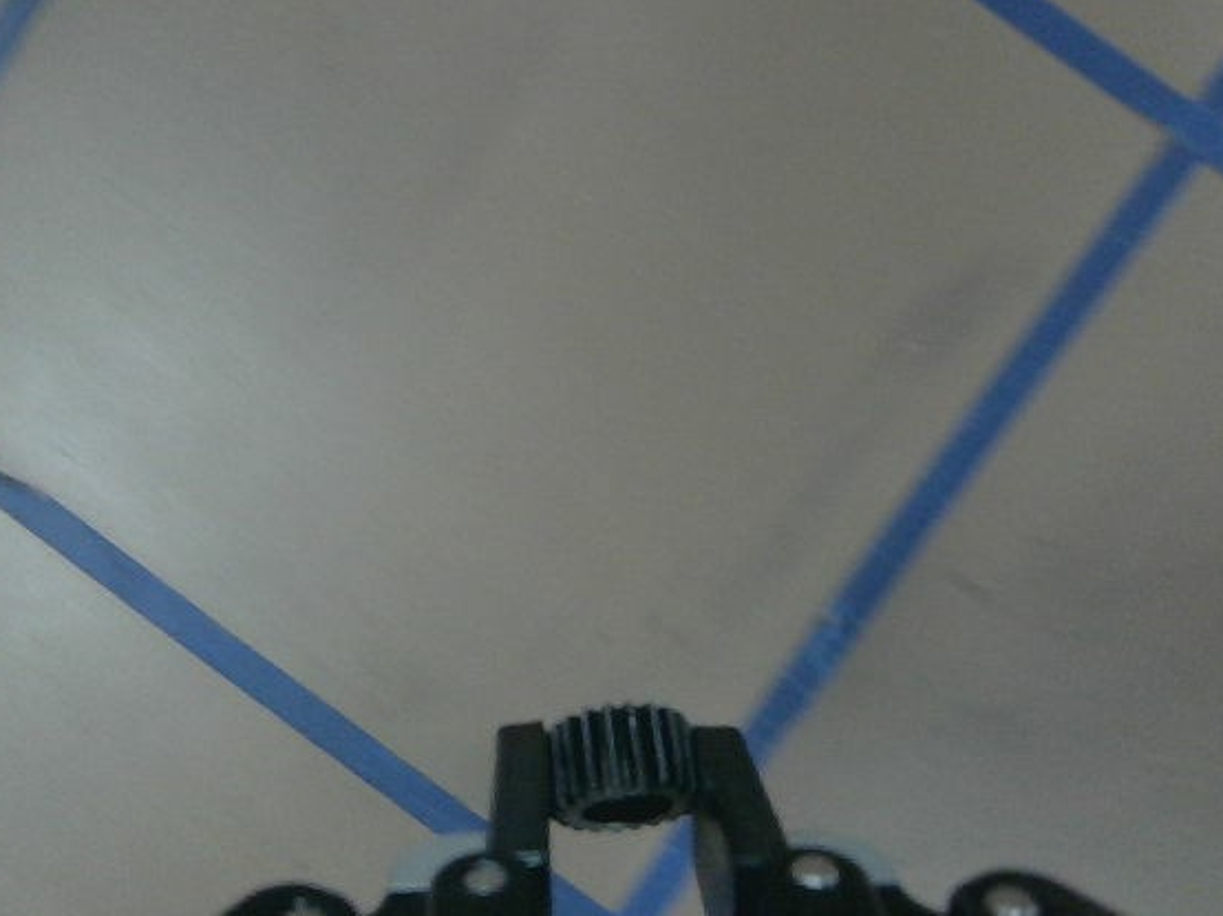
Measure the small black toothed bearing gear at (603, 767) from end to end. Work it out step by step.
True span: about 1.9 cm
Edges: (556, 769), (692, 764)
Span in the image = sqrt((692 - 556)^2 + (769 - 764)^2) = 136 px
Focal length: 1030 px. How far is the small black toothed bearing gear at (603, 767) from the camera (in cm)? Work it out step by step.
Depth = focal length * true span / span in the image = 1030 * 1.9 / 136 = 14.4 cm
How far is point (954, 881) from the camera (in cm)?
24.5
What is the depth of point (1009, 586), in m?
0.24
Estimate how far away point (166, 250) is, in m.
0.25
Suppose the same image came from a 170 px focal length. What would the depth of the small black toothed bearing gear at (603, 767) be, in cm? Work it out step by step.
Depth = focal length * true span / span in the image = 170 * 1.9 / 136 = 2.4 cm
